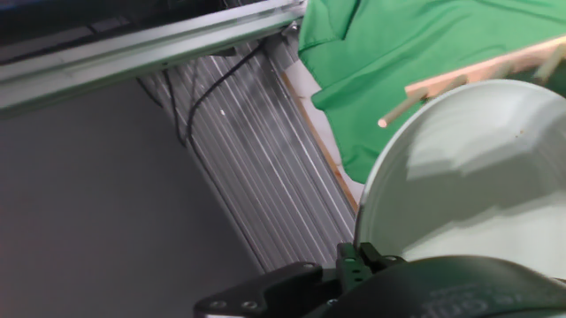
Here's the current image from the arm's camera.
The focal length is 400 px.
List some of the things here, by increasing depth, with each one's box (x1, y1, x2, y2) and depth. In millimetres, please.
1. wooden dish rack: [378, 35, 566, 128]; 342 mm
2. green cloth: [299, 0, 566, 183]; 470 mm

